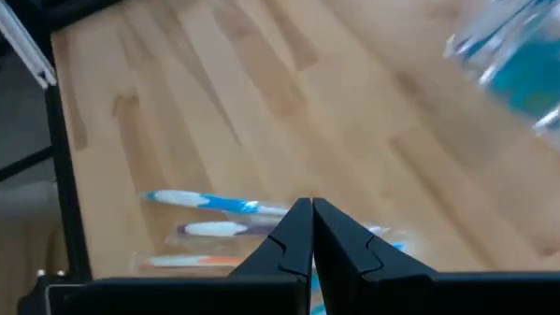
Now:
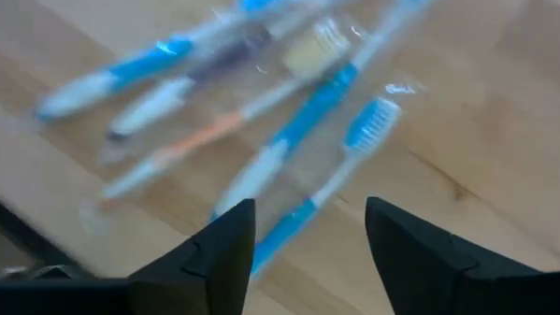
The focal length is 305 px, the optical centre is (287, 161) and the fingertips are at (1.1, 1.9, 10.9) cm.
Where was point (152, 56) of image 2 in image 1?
[233, 203]
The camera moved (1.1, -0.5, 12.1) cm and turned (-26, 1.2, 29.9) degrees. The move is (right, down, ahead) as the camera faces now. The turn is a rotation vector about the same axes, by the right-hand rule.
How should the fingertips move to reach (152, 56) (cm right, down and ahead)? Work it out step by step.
In image 1: (233, 203)
Lens distortion: small
With the camera's turn undone = (233, 203) rotated by (26, -1.2, -29.9) degrees = (218, 92)
Parallax in x = 218 - 152 = 66 px
Pixels from centre = 218 - 287 = -69 px
Depth = (focal length · move right - pixels from centre · move ahead) / parallax = (305 · 1.1 - (-69) · 12.1) / 66 = (335.5 - (-834.9)) / 66 = 1170.4 / 66 = 17.7 cm
Right of the camera = (x - centre x) · depth / focal length = (152 - 287) · 17.7 / 305 = -7.8 cm
Down from the camera = (y - centre y) · depth / focal length = (56 - 161) · 17.7 / 305 = -6.1 cm
Offset = (right, down, depth) - fingertips = (-7.8, -6.1, 17.7) - (1.1, 1.9, 10.9) = (-8.9, -8.0, 6.8) cm
Is that point where the fingertips would close? no
